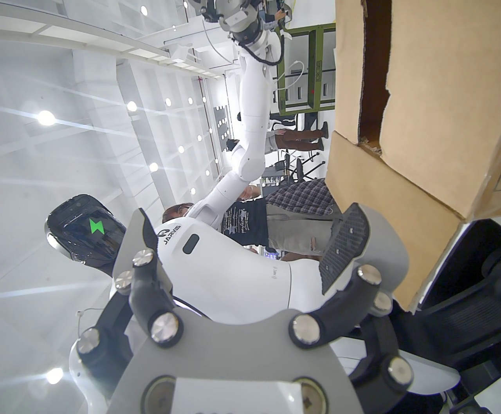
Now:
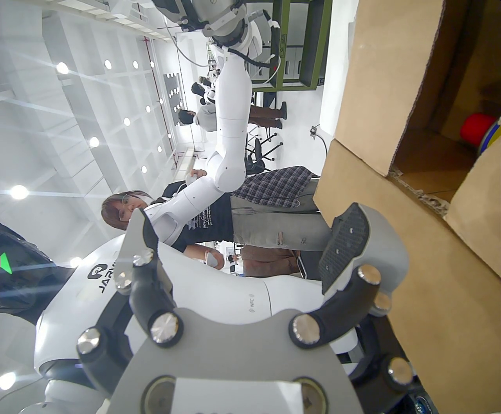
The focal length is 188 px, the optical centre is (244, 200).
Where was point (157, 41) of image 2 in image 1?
[209, 79]
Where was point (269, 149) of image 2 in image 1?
[311, 168]
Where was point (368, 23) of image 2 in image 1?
[343, 48]
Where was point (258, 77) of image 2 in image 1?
[297, 101]
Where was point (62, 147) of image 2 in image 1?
[129, 170]
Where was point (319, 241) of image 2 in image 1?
hidden
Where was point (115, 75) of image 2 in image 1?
[173, 111]
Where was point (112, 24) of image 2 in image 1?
[172, 68]
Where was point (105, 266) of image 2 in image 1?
[168, 232]
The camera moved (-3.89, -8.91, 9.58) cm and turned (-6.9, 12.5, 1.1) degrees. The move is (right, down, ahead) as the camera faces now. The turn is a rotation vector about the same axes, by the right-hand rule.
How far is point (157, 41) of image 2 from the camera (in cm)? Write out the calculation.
Same point in image 1: (209, 79)
Lens distortion: too large to triangulate
Estimated depth ≈ 543.9 cm
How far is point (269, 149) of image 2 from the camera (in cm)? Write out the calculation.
Same point in image 1: (311, 168)
Lens distortion: small
With the camera's turn undone = (311, 168) rotated by (6.9, -12.5, -1.1) degrees = (268, 145)
Parallax in y = 145 − 149 = -4 px, too small to triangulate
Estimated depth ≈ 380.2 cm
